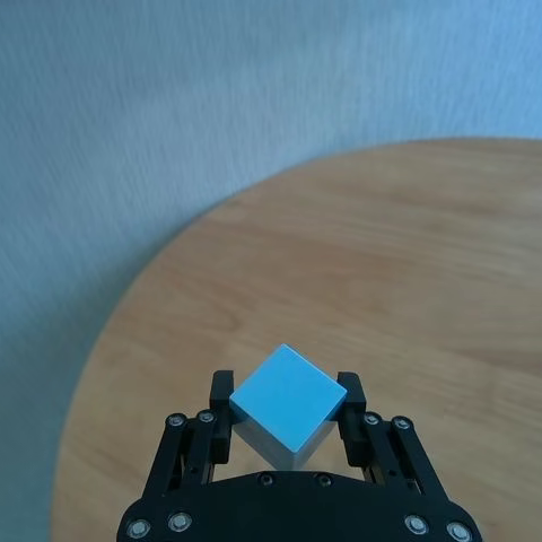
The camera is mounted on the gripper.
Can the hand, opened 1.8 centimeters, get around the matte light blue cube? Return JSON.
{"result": false}

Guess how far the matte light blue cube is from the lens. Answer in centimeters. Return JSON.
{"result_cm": 15.5}

